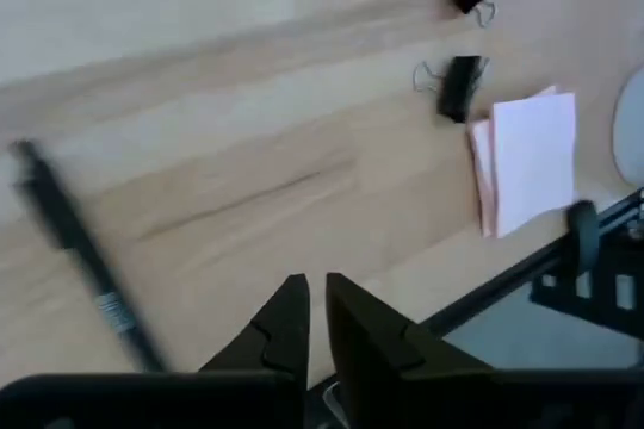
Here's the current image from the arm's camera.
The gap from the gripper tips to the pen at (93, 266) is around ten centimetres.
